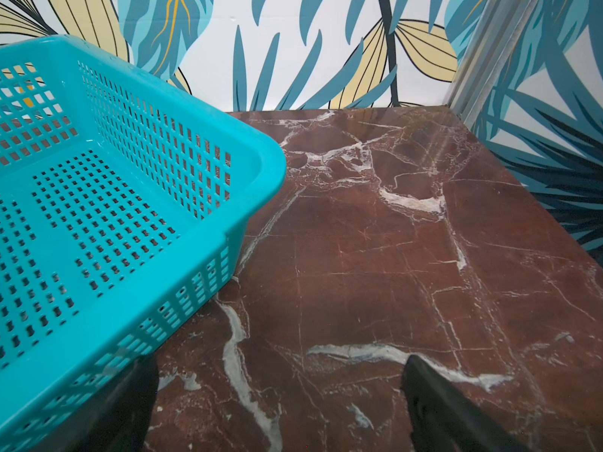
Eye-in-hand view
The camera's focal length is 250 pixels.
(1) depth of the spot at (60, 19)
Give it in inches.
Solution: 11.8in.
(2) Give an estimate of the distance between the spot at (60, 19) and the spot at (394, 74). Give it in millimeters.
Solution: 475mm.
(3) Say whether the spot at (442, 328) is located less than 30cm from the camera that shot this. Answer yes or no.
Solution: Yes.
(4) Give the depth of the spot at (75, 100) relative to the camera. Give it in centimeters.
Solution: 27.5cm.
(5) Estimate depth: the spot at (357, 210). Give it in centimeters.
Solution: 26.6cm.
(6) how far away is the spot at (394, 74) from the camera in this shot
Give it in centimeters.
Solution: 41.1cm.
